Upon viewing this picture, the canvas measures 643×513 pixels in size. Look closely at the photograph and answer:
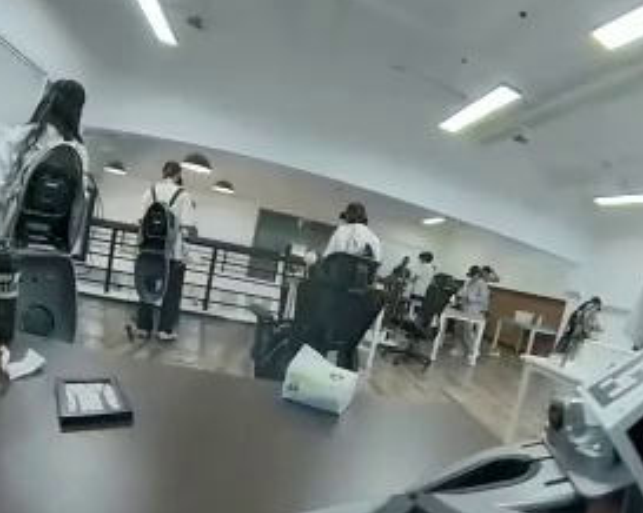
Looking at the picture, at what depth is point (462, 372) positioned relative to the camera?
4156mm

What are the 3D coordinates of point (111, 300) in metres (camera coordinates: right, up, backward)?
(-2.826, -0.493, -4.691)

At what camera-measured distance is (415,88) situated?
448.8cm

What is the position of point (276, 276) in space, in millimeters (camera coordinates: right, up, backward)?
(-640, -277, -5210)

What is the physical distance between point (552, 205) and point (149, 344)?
5.85m

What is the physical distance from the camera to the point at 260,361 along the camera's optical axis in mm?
2000

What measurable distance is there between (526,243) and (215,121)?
4786 mm

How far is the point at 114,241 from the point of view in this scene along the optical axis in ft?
15.40

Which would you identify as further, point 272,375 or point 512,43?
point 512,43

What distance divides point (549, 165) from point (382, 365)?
4033mm

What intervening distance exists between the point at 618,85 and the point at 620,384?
409.9 cm

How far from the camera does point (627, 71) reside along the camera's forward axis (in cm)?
246.6

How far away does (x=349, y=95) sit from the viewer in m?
4.70

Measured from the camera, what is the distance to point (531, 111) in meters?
3.78

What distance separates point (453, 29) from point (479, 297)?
3.55 m

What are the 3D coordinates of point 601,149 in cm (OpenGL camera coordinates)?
(353.1, 159.1, -375.4)

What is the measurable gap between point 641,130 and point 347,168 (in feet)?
12.01

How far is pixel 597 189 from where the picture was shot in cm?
466.9

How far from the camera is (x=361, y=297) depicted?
70.38 inches

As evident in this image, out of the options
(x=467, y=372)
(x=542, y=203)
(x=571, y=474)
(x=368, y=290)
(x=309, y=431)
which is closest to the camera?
(x=571, y=474)

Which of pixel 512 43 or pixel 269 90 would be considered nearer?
pixel 512 43

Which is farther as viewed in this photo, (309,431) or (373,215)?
(373,215)

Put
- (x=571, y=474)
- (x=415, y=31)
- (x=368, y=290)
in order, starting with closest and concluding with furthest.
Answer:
(x=571, y=474), (x=368, y=290), (x=415, y=31)
